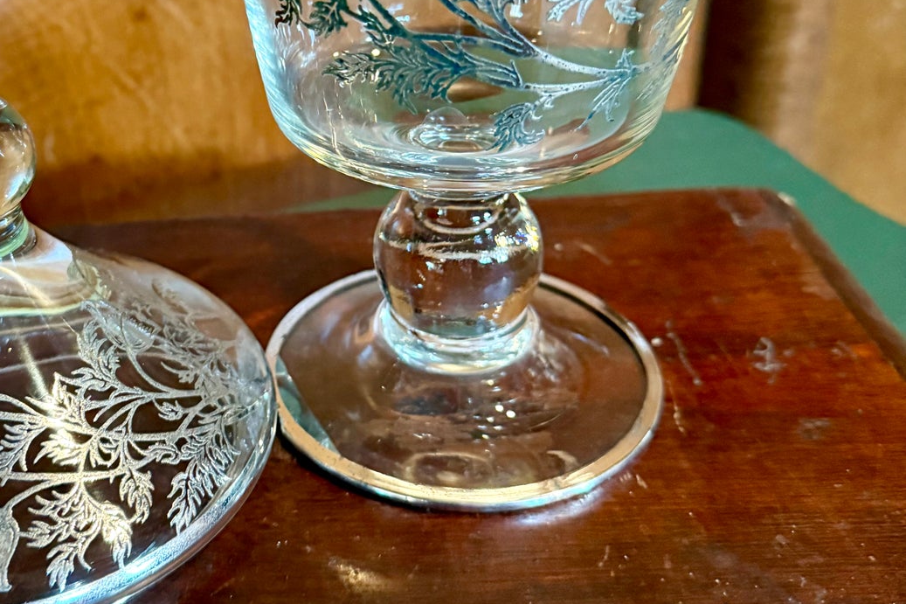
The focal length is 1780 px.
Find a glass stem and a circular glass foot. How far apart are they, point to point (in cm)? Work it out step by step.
Glass stem: at (459, 281), depth ≈ 37.1 cm
Circular glass foot: at (459, 410), depth ≈ 37.2 cm
Offset across the image ≈ 2.7 cm
Depth offset = 37.2 - 37.1 = 0.1 cm
Total distance = sqrt(offset across the image^2 + depth offset^2) = sqrt(2.7^2 + 0.1^2) = 2.7 cm
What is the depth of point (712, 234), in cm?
43.1
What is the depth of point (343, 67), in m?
0.332
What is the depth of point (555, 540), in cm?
33.2
